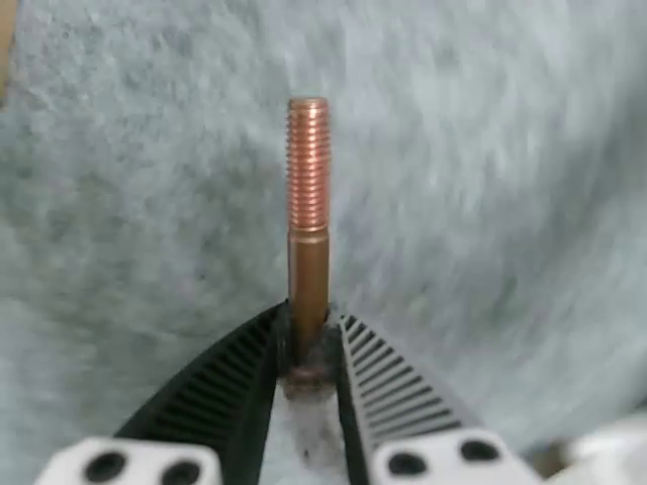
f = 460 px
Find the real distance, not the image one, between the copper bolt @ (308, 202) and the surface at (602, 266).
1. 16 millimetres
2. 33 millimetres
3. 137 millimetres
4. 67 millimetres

3

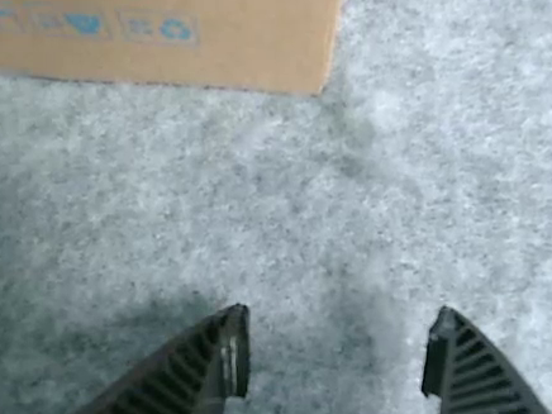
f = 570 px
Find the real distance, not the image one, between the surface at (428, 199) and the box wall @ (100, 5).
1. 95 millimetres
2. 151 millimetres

1

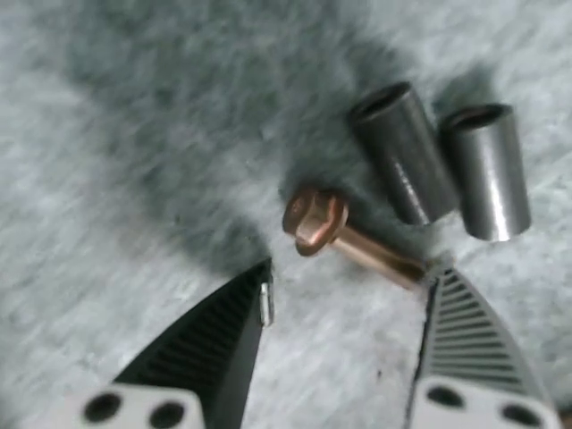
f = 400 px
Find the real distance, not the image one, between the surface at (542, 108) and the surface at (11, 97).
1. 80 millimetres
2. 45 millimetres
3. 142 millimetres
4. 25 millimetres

3

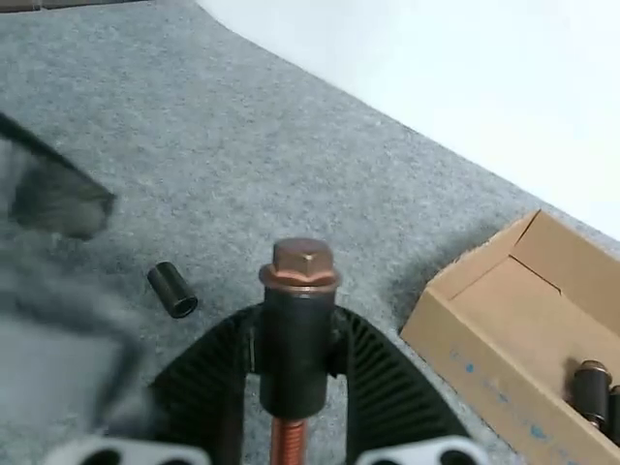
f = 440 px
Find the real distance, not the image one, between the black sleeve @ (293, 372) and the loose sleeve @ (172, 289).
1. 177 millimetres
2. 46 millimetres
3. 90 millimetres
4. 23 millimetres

1

